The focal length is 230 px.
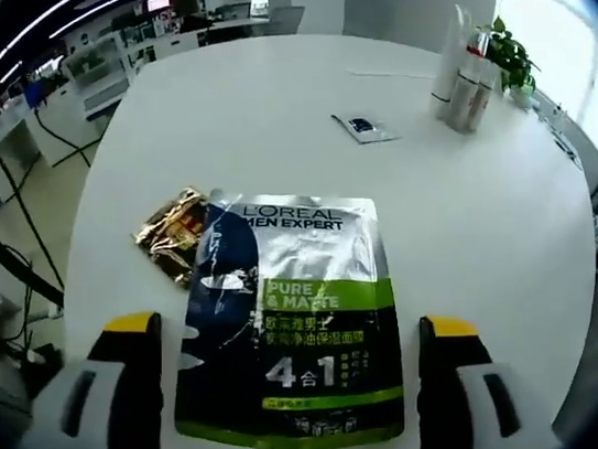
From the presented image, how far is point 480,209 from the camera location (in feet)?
0.577

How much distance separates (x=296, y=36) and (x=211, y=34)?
1.768m

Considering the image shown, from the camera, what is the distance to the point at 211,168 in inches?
7.52

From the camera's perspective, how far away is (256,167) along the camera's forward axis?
19.2 cm

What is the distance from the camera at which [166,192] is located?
17.3 centimetres

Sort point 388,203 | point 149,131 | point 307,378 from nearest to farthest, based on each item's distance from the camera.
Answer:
point 307,378
point 388,203
point 149,131

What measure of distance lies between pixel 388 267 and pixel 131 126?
360 mm

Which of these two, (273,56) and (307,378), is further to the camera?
(273,56)

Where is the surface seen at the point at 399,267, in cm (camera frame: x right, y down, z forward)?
(6.6, 2.8, 14.1)

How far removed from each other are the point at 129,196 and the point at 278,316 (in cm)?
16.8

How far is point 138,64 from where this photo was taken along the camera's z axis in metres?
1.048

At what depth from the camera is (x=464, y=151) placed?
234mm

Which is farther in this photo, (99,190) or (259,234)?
(99,190)

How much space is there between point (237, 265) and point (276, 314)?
0.123 feet

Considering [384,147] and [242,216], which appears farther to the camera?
[384,147]

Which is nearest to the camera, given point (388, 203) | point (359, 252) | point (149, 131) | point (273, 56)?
point (359, 252)

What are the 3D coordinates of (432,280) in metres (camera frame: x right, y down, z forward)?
(0.090, 0.038, 0.135)

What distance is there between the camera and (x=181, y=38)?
130.8cm

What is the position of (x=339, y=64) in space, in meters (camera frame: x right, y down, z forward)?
(0.092, -0.343, 0.411)

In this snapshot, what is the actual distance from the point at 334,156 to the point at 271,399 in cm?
19.3

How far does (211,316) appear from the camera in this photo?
4.46 inches

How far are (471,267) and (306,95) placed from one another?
287mm

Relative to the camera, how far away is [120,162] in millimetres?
199
